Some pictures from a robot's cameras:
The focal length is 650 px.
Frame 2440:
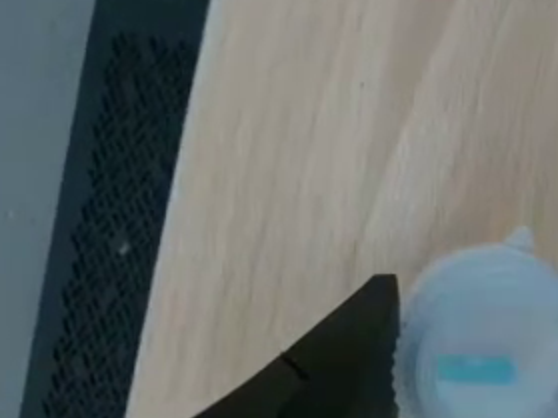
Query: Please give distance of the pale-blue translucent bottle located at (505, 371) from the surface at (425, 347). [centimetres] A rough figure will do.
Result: ~1 centimetre
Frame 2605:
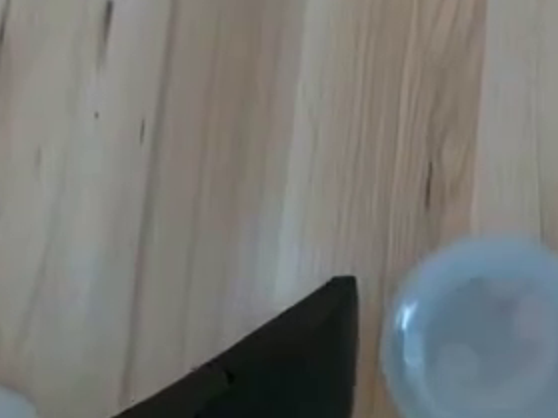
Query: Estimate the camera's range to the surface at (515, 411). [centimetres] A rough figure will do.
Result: ~13 centimetres
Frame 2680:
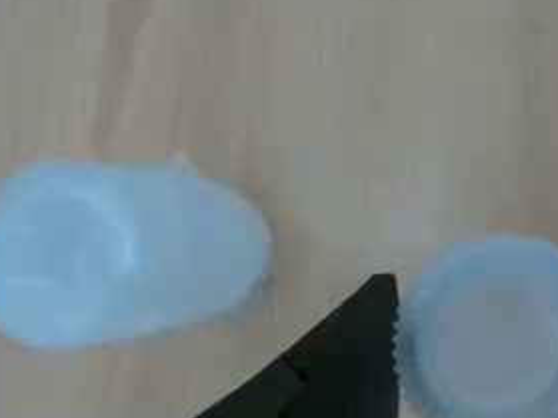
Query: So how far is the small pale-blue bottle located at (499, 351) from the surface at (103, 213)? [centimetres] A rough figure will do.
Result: ~7 centimetres
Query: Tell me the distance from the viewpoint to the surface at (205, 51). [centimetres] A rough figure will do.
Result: ~18 centimetres
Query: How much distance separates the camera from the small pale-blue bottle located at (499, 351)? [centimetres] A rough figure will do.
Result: ~9 centimetres
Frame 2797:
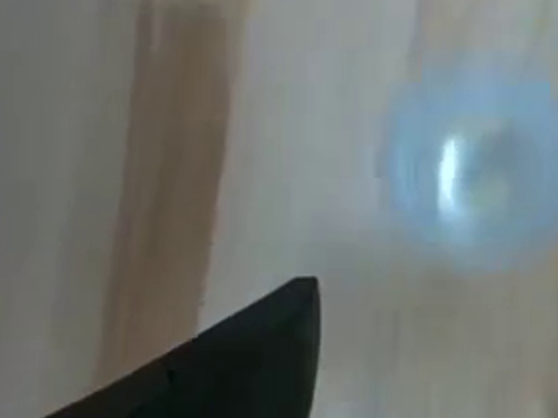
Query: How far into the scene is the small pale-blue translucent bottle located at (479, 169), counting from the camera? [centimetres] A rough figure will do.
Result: ~9 centimetres
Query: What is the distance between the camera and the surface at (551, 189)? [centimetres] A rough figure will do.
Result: ~9 centimetres
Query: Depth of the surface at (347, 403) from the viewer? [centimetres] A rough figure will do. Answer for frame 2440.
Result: ~7 centimetres
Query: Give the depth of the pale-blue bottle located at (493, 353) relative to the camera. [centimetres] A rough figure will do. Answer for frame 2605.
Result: ~13 centimetres
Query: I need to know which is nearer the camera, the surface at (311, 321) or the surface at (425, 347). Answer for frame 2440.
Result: The surface at (425, 347)
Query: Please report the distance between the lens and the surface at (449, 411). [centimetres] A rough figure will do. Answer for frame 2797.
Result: ~16 centimetres
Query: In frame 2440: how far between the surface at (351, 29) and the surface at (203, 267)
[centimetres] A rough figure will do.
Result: ~7 centimetres
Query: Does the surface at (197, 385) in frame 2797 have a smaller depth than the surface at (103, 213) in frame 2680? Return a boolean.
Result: True
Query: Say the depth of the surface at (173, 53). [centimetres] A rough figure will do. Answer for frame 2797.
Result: ~18 centimetres
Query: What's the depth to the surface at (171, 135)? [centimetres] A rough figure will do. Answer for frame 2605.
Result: ~17 centimetres
